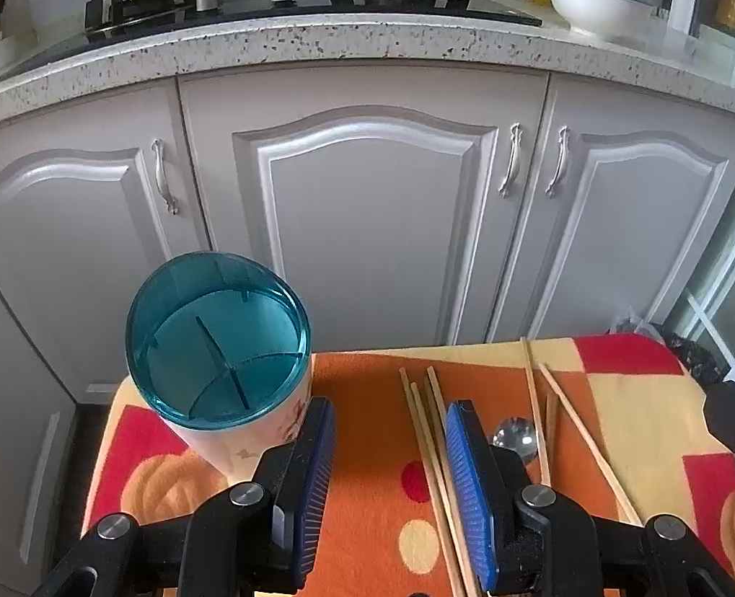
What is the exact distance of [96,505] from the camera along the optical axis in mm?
293

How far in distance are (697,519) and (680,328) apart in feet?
2.36

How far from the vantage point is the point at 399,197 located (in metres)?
0.58

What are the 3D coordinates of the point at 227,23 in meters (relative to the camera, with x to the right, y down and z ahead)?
(-0.165, -0.318, 0.427)

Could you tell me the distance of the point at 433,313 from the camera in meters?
0.74

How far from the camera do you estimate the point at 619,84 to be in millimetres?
463

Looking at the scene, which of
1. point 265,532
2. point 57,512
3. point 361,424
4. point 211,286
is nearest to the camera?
point 265,532

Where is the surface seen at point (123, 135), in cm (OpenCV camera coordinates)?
(-30.2, -20.1, 46.3)

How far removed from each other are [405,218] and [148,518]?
476 millimetres

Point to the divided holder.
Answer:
[221,362]

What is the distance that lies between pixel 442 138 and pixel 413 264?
206mm

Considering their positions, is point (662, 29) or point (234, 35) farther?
point (662, 29)

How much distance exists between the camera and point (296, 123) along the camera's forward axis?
1.611 ft

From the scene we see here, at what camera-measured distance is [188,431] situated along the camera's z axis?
23.9cm

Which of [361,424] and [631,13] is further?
[631,13]

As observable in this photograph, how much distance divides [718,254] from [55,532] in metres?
1.48

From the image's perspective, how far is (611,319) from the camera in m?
0.80

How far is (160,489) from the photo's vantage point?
12.27 inches
